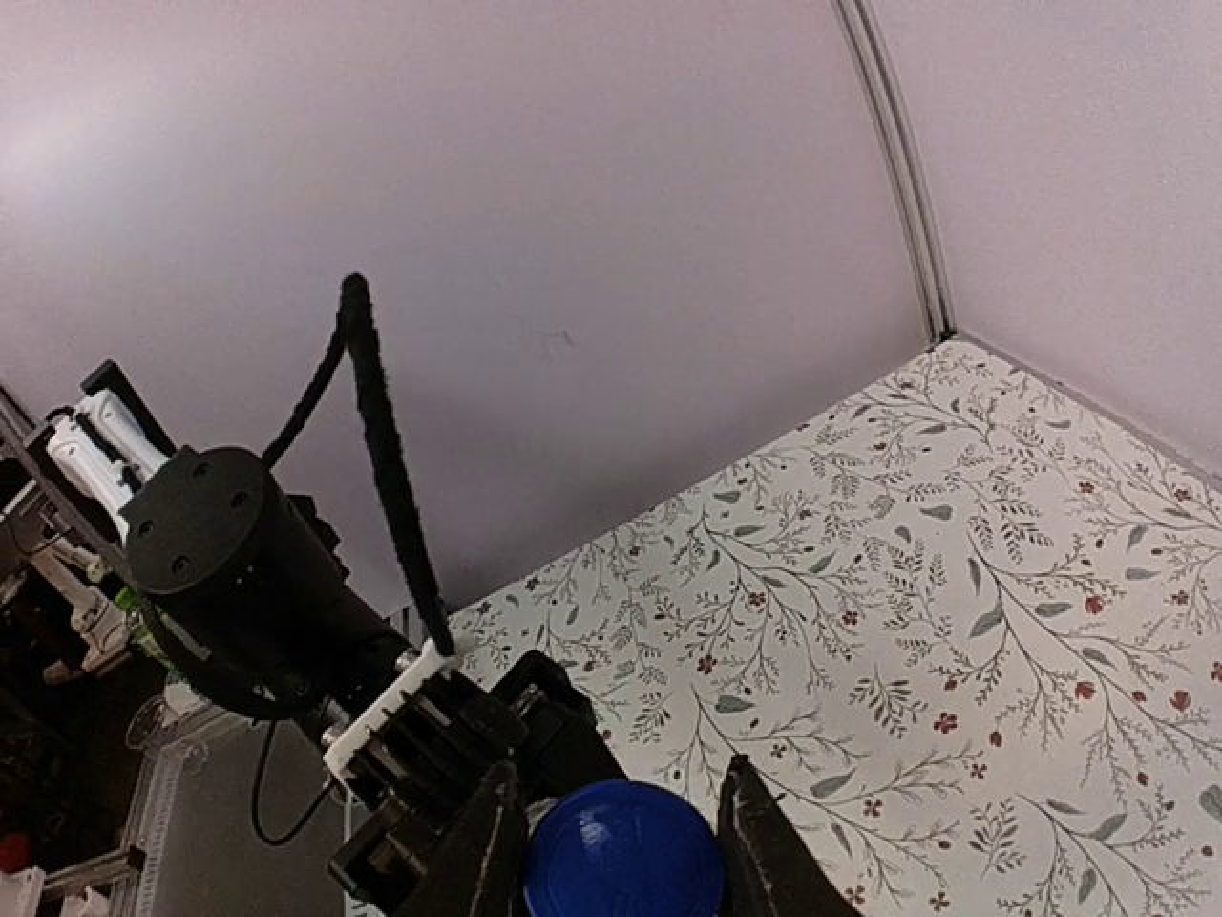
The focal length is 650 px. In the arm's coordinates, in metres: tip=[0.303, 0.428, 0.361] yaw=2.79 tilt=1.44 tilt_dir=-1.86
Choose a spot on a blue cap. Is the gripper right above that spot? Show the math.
Blue cap: at (621, 849)
Spot straight below the gripper: (622, 788)
Error right in the image ≈ 0.003 m
Error up in the image ≈ -0.014 m
Image right, in the arm's axes = (cos(yaw), sin(yaw)) = (cos(2.79), sin(2.79)) = (-0.939, 0.344)
Image up, in the arm's axes = (-sin(yaw), cos(yaw)) = (-0.344, -0.939)
Move = error right * image right + error up * image up = 0.003 * (-0.939, 0.344) + (-0.014) * (-0.344, -0.939) = (0.002, 0.014) m
New position = tip + move = (0.303, 0.428) + (0.002, 0.014) = (0.305, 0.442) m
Length of the move = sqrt(0.002^2 + 0.014^2) = 0.014 m
Lined up (within 0.02 m)? 0.014 < 0.02, so yes
